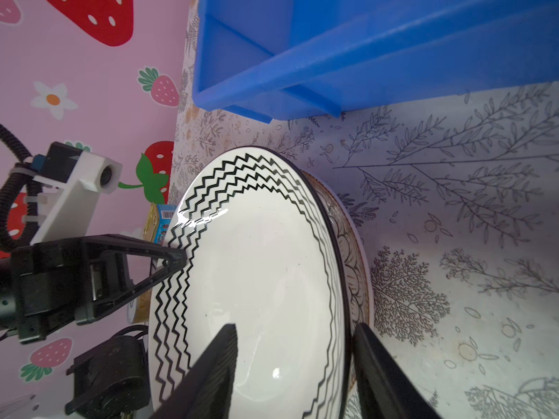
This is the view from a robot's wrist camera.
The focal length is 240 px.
Depth comparison of pixel (292,73) and pixel (235,218): the farther is pixel (235,218).
In camera coordinates, pixel (460,134) has a depth of 5.5 inches.
Pixel (527,26) has a depth from the camera of 2.9 inches.
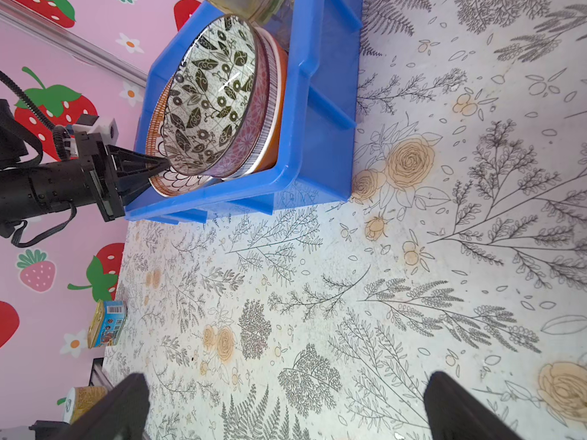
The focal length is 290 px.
Depth comparison of pixel (574,294) and pixel (12,160): the farther is pixel (12,160).
In camera coordinates, pixel (545,421) has a depth of 6.1 inches.
Pixel (258,220) has a depth from the camera of 14.1 inches.
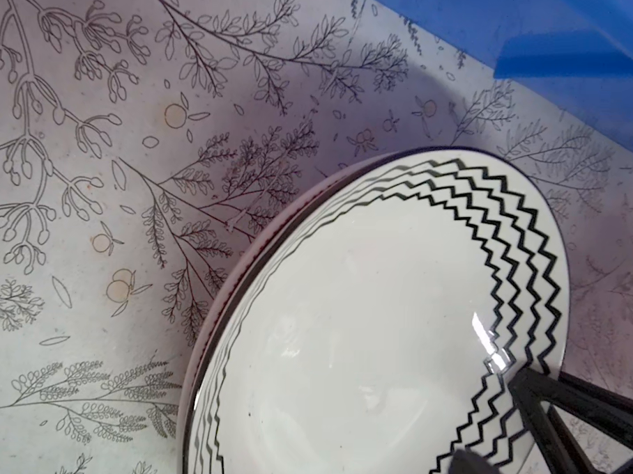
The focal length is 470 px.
Depth comparison of pixel (254,282) and pixel (330,146): the farther is pixel (330,146).
In camera coordinates, pixel (489,330) has a depth of 10.8 inches.
Pixel (294,115) has a depth from the camera of 8.1 inches.
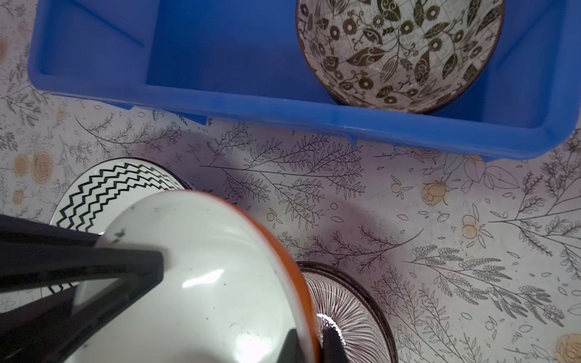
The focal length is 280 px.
Depth comparison of pixel (319,258) and pixel (432,56): the farther is pixel (319,258).
In camera coordinates, pixel (155,353) has a depth of 5.5 inches.
Pixel (244,280) has a depth from the camera of 5.3 inches.
